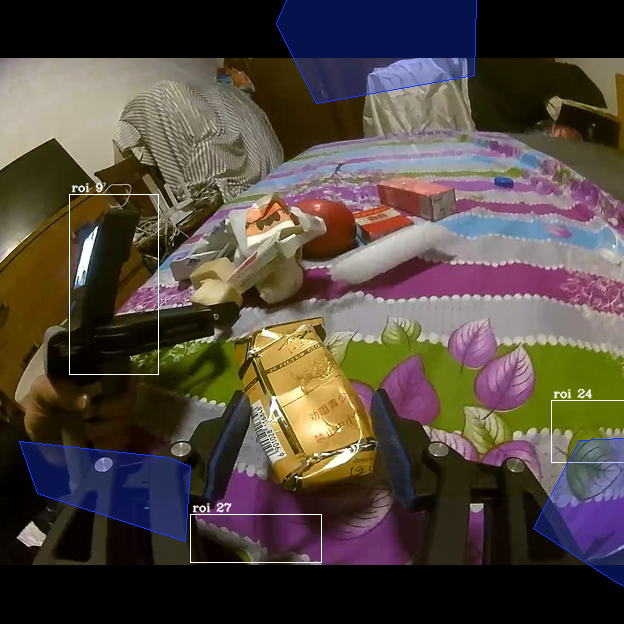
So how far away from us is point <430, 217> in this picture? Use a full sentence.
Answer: Relative to the camera, point <430, 217> sits at a depth of 32.7 cm.
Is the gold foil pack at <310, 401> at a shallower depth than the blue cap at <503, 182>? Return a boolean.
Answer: True
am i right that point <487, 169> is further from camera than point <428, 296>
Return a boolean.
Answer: True
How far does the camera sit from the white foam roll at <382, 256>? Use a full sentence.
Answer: The picture puts the white foam roll at <382, 256> at a depth of 22.5 cm.
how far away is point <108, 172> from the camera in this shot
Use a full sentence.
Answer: The estimated depth of point <108, 172> from the camera is 105.7 cm.
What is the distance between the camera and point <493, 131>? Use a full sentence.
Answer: Point <493, 131> sits 106.2 cm from the camera.
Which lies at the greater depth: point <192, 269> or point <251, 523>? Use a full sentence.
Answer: Of point <192, 269> and point <251, 523>, the one with the larger depth is point <192, 269>.
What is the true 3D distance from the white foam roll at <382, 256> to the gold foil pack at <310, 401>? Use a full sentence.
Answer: The vector from the white foam roll at <382, 256> to the gold foil pack at <310, 401> has a length of 15.0 cm.
